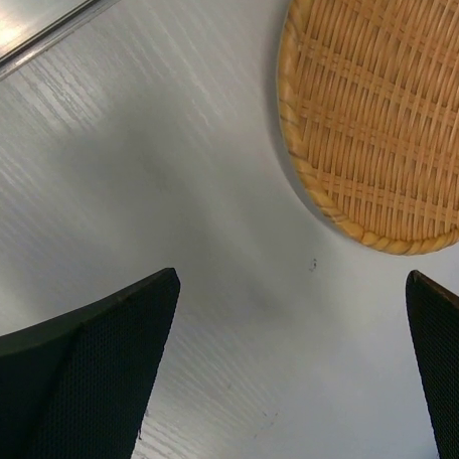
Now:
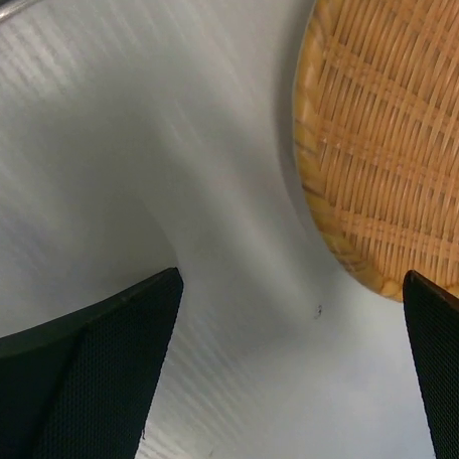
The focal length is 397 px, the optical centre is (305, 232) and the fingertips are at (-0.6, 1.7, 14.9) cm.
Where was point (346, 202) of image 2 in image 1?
[327, 166]
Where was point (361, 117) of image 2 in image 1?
[335, 97]
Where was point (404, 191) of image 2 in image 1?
[378, 158]
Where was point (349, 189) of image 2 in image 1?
[329, 155]
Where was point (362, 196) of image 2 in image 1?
[341, 161]
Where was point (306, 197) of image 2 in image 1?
[292, 161]
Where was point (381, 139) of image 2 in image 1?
[355, 115]
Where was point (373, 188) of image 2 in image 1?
[350, 155]
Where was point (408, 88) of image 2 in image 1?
[374, 72]
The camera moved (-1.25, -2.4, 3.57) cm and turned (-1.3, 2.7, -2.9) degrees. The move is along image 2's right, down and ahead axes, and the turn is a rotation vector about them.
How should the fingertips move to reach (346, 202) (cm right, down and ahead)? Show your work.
Same point in image 1: (327, 166)
Lens distortion: small
With the camera's turn undone = (327, 166) rotated by (1.3, -2.7, 2.9) degrees = (312, 158)
Shift in y = 158 − 202 = -44 px
Pixels from centre = 158 − 232 = -74 px
Depth = (focal length × move down − pixels from centre × move ahead) / shift = (397 × (-2.4) − (-74) × 3.57) / (-44) = (-952.8 − (-264.18)) / (-44) = -688.62 / (-44) = 15.7 cm
Right of the camera = (x − centre x) × depth / focal length = (346 − 305) × 15.7 / 397 = 1.6 cm
Down from the camera = (y − centre y) × depth / focal length = (202 − 232) × 15.7 / 397 = -1.2 cm
Offset = (right, down, depth) − fingertips = (1.6, -1.2, 15.7) − (-0.6, 1.7, 14.9) = (2.2, -2.9, 0.8) cm
Between the fingers? no
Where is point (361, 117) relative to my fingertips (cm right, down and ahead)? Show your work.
Same point in image 1: (335, 97)
Lens distortion: small
With the camera's turn undone = (335, 97) rotated by (1.3, -2.7, 2.9) degrees = (323, 89)
Shift in x = 323 − 361 = -38 px
Pixels from centre = 323 − 305 = 18 px
Depth = (focal length × move right − pixels from centre × move ahead) / shift = (397 × (-1.25) − 18 × 3.57) / (-38) = (-496.25 − 64.26) / (-38) = -560.51 / (-38) = 14.8 cm
Right of the camera = (x − centre x) × depth / focal length = (361 − 305) × 14.8 / 397 = 2.1 cm
Down from the camera = (y − centre y) × depth / focal length = (117 − 232) × 14.8 / 397 = -4.3 cm
Offset = (right, down, depth) − fingertips = (2.1, -4.3, 14.8) − (-0.6, 1.7, 14.9) = (2.7, -6.0, -0.1) cm
Between the fingers? no
